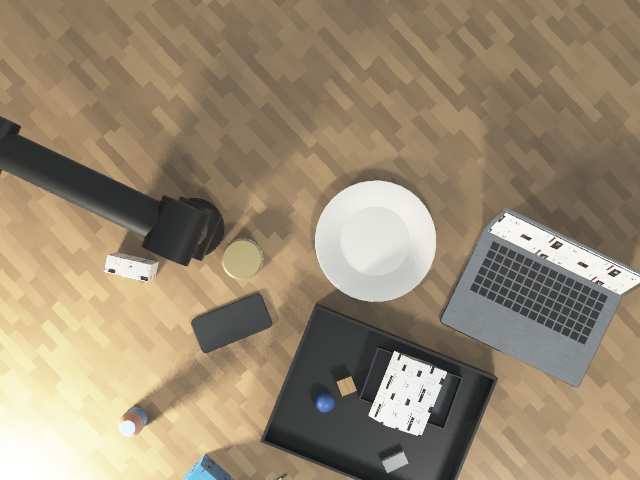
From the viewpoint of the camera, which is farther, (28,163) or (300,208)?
(300,208)

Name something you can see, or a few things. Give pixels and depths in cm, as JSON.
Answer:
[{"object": "bottle", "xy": [132, 421], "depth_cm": 347.1}, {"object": "can", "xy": [242, 259], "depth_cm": 357.6}]

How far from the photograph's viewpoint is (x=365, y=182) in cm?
358.5

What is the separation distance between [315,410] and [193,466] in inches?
10.94

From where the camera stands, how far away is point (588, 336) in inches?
141.81

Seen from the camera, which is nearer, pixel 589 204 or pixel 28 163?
pixel 28 163

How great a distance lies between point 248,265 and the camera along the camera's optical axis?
3.58m

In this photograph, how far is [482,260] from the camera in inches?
141.68

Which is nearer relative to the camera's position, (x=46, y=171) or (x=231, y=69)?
(x=46, y=171)

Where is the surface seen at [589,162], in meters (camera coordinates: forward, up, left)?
(3.606, 0.160, -0.557)

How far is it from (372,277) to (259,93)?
1.464 feet

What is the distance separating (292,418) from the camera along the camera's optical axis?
11.861 ft

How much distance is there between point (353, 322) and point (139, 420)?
0.47m

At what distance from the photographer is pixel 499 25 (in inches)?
141.72

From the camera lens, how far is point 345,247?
360.6cm

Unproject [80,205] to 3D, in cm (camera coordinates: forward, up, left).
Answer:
(319.1, 6.3, 43.8)

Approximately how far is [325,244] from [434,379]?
1.168ft

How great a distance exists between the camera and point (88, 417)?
11.872 feet
